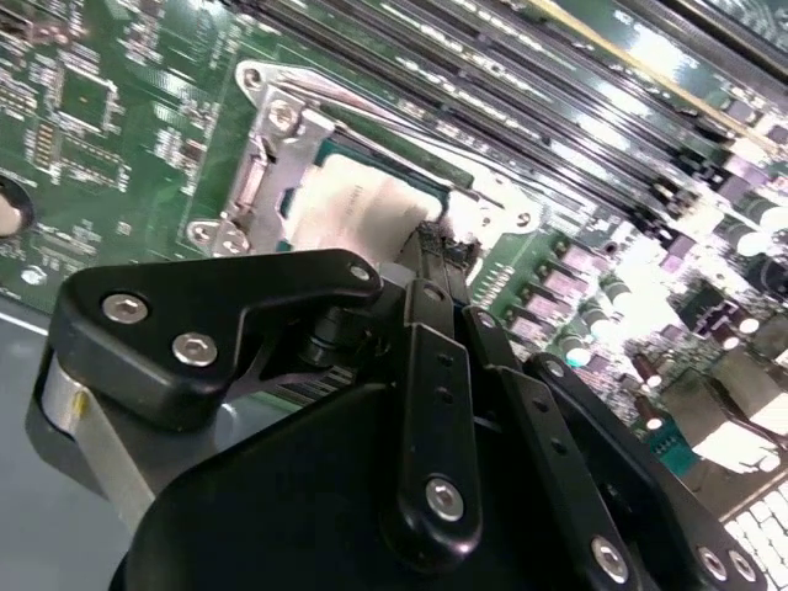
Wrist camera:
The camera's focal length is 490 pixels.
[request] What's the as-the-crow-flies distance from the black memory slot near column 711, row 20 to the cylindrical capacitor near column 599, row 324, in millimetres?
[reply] 94 mm
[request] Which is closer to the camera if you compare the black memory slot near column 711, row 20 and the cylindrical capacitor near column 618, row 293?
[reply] the black memory slot
